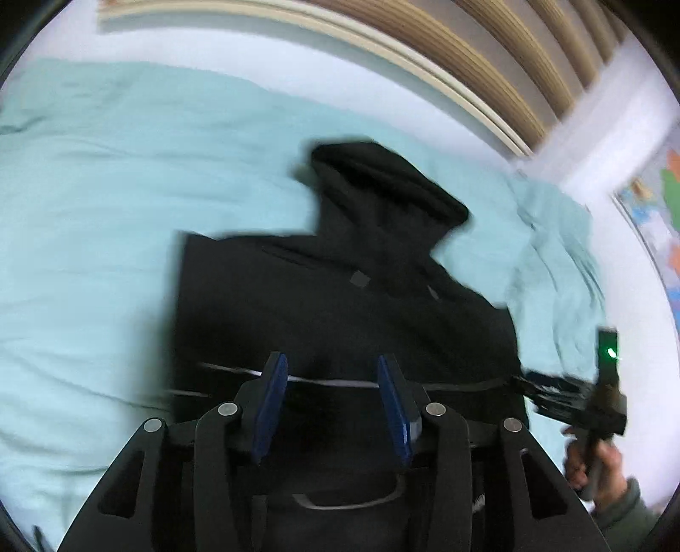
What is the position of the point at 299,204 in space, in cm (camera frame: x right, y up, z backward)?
(-5.1, 11.3, -33.2)

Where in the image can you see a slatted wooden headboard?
[489,64]

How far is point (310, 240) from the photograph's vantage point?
0.284 meters

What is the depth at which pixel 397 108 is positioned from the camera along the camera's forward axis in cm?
56.2

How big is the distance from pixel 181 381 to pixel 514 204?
0.865 metres

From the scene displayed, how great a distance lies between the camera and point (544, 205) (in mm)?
624

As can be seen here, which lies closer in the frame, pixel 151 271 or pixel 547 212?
pixel 151 271

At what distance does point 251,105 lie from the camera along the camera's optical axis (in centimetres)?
36.6

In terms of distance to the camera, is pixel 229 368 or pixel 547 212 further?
pixel 547 212

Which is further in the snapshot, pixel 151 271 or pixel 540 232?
pixel 540 232

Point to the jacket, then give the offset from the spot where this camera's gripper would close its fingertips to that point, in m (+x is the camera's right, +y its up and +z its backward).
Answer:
[340, 306], offset (0.003, 0.018, -0.134)

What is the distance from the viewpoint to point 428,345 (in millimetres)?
290

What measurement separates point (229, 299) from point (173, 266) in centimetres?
6.7

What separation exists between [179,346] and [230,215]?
16.1cm

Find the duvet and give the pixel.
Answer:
(85, 212)

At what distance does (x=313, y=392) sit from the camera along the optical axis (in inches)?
7.97

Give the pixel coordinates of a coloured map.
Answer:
(663, 221)

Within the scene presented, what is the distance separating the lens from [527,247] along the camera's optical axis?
57.4cm

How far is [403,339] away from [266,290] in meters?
0.155

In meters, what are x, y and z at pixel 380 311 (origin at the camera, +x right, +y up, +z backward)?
(0.046, -0.024, -0.285)

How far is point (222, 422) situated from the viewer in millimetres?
68
